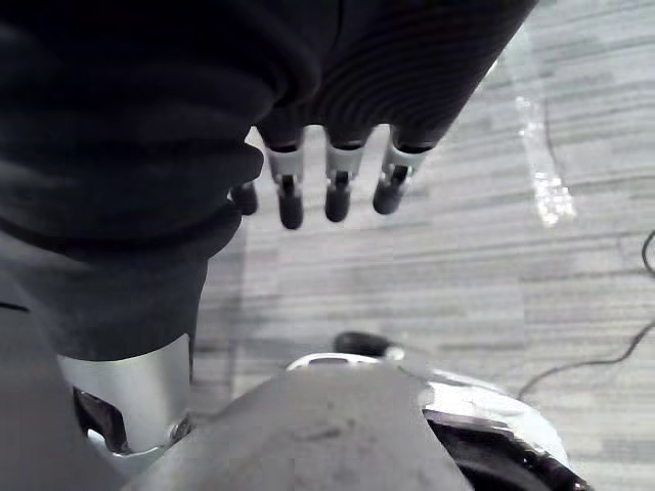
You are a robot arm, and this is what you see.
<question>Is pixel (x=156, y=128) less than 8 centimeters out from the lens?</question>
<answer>yes</answer>
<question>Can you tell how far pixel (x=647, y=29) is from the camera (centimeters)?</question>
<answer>56.2 centimeters</answer>
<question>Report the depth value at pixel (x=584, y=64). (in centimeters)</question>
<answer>58.3 centimeters</answer>
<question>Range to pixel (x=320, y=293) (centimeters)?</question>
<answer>62.1 centimeters</answer>
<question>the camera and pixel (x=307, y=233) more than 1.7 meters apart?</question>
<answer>no</answer>
